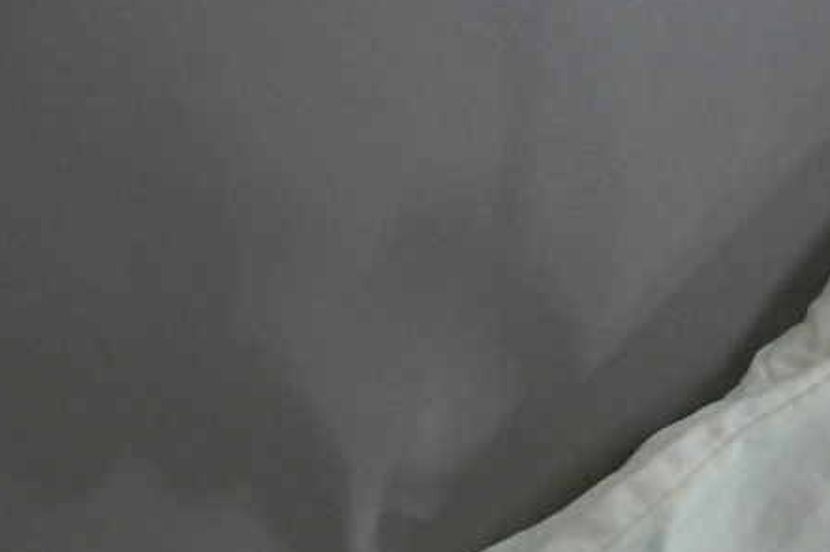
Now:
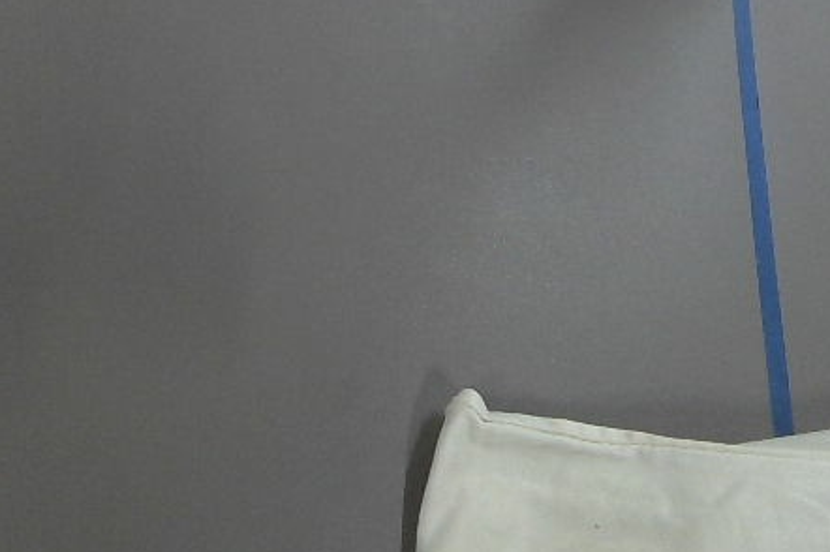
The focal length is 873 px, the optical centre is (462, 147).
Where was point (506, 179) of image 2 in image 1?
out of view
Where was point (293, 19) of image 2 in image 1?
out of view
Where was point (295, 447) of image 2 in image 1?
out of view
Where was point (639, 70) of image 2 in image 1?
out of view
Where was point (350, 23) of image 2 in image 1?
out of view
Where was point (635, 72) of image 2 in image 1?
out of view
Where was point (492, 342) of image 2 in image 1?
out of view
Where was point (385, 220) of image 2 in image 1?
out of view
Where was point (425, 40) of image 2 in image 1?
out of view
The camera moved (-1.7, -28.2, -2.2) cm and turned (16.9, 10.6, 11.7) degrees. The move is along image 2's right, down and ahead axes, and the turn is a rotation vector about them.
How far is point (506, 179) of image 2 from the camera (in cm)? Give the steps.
Same point in image 1: out of view, so can't triangulate
Depth by eye ≈ 33.8 cm
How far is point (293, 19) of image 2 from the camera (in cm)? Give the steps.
Same point in image 1: out of view, so can't triangulate
Depth by eye ≈ 33.0 cm
